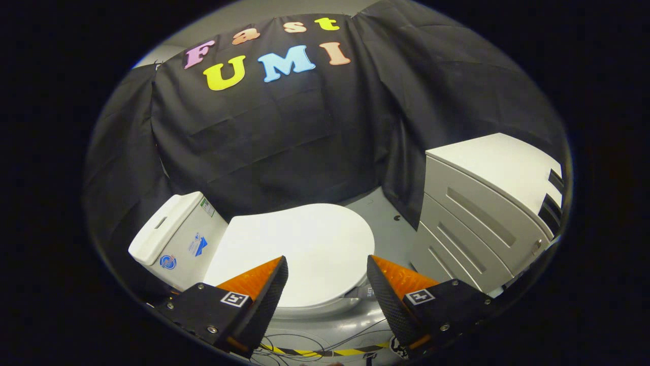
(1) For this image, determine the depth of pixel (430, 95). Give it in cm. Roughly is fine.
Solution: roughly 59 centimeters
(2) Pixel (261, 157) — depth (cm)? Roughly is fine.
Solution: roughly 102 centimeters
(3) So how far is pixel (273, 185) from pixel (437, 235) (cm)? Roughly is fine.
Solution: roughly 103 centimeters
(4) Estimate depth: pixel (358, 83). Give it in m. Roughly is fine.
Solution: roughly 0.94 meters
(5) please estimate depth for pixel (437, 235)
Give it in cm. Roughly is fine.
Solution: roughly 33 centimeters
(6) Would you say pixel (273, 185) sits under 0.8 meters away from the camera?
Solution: no
